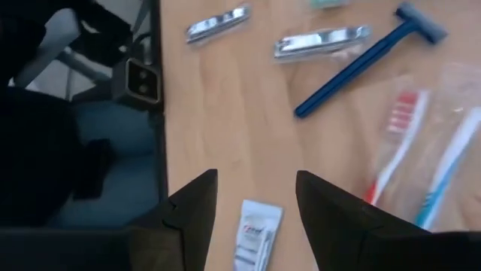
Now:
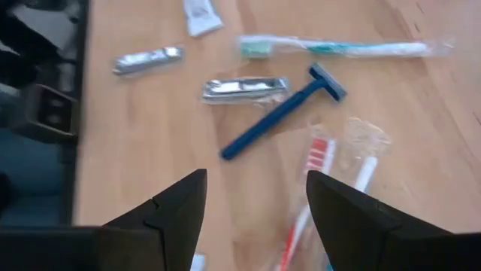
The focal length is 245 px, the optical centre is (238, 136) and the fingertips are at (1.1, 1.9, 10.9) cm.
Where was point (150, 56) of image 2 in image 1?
[217, 20]
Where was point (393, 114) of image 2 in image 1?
out of view
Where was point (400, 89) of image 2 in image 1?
out of view
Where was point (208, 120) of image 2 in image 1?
[279, 80]
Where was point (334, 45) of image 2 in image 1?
out of view
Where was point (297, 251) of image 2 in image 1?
[380, 205]
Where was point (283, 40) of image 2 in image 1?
out of view
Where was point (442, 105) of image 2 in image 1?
out of view
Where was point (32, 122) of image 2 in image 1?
[127, 93]
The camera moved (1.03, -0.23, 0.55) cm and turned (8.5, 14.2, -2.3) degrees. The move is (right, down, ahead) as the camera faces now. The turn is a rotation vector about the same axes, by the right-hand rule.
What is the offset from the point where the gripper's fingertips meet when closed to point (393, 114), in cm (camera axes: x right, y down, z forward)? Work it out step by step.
Match in image 1: out of view, so can't triangulate
Depth by eye ≈ 19.3 cm
Right of the camera = (x - centre x) × depth / focal length = (393 - 238) × 19.3 / 245 = 12.2 cm
Down from the camera = (y - centre y) × depth / focal length = (114 - 136) × 19.3 / 245 = -1.7 cm
Offset = (right, down, depth) - fingertips = (12.2, -1.7, 19.3) - (1.1, 1.9, 10.9) = (11.1, -3.6, 8.4) cm
If I closed now, would that point be between the fingertips? no
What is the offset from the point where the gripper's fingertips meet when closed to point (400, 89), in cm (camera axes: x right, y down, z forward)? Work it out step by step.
Match in image 1: out of view, so can't triangulate
Depth by eye ≈ 19.8 cm
Right of the camera = (x - centre x) × depth / focal length = (400 - 238) × 19.8 / 245 = 13.1 cm
Down from the camera = (y - centre y) × depth / focal length = (89 - 136) × 19.8 / 245 = -3.8 cm
Offset = (right, down, depth) - fingertips = (13.1, -3.8, 19.8) - (1.1, 1.9, 10.9) = (12.0, -5.7, 8.9) cm
If I closed now, would that point be between the fingertips? no
